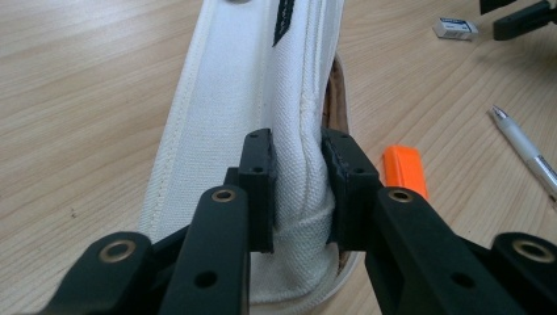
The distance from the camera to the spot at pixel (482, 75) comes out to 281 mm.
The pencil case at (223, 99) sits 199 mm from the camera.
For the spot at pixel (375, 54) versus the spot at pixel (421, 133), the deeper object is the spot at pixel (375, 54).
